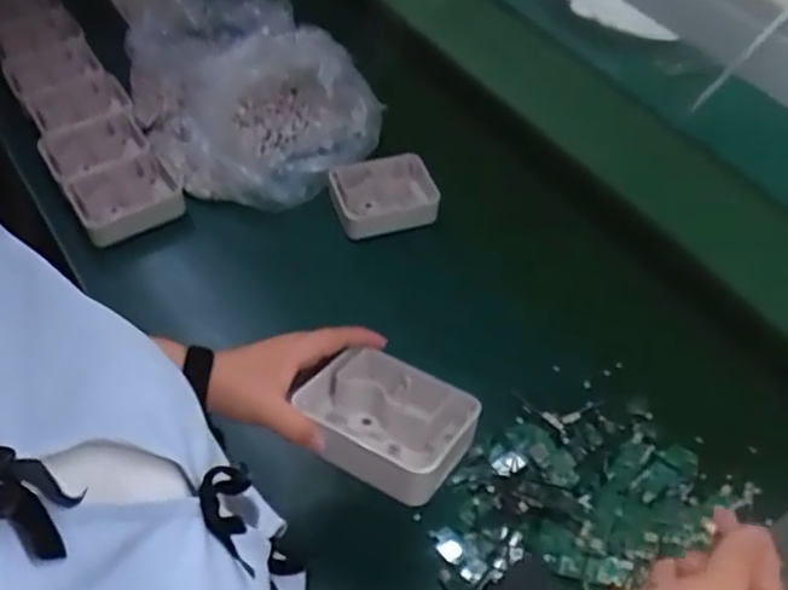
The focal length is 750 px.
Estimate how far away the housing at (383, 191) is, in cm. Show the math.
Opposite edges: (333, 206), (436, 185)
True span ≈ 13.9 cm
Span in the image = √((436 − 333)² + (206 − 185)²) = 105 px
Depth = focal length × true span / span in the image = 750 × 13.9 / 105 = 99.3 cm
